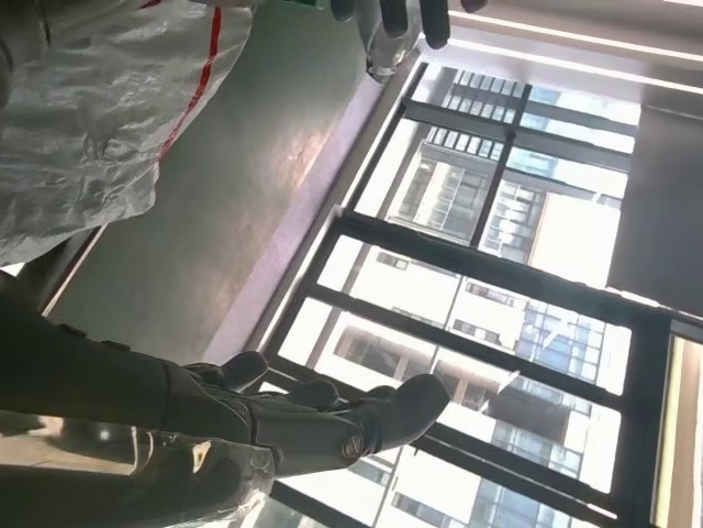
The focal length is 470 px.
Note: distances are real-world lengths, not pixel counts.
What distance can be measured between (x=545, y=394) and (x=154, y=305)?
2.171 m

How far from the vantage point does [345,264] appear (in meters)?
2.609

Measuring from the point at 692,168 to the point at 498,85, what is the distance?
116.9 cm

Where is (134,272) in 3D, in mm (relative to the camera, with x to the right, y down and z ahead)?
(-199, 8, 420)

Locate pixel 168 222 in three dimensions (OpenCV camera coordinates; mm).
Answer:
(-179, -40, 451)

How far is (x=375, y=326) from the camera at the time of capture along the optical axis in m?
2.435

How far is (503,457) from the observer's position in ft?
6.946

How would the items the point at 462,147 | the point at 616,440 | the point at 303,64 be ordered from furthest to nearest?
the point at 462,147 → the point at 616,440 → the point at 303,64

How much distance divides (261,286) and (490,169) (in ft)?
5.199

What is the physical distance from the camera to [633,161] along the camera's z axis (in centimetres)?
269.9

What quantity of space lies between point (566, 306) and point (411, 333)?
78.7 centimetres

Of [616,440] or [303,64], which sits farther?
[616,440]

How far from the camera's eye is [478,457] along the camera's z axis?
6.961ft

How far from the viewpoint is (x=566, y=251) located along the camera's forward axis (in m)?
2.620

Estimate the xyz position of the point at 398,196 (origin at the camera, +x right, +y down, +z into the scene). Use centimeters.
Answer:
(26.9, -39.7, 282.2)

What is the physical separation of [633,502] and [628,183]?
1.587 meters

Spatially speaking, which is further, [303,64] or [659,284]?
[659,284]

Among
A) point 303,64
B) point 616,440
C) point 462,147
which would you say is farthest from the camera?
point 462,147

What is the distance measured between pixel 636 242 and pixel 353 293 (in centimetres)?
145.0

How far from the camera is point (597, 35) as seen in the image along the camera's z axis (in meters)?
2.522

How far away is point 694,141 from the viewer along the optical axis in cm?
273.0

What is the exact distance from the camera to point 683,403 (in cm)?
216.3
